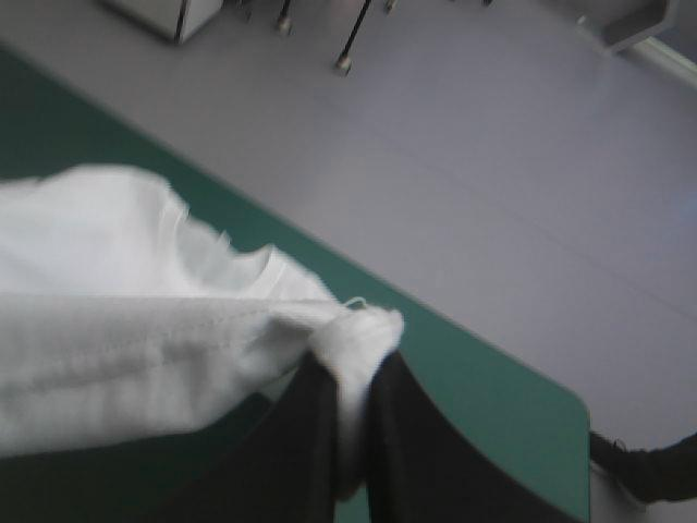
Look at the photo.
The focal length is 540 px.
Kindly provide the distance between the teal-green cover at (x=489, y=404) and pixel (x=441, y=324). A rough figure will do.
Straight line: 0.12 meters.
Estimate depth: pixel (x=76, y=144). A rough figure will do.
I'd say 0.66 meters.
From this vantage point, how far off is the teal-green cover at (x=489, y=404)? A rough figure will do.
It's about 0.68 meters away.
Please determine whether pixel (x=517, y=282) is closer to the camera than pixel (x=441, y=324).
no
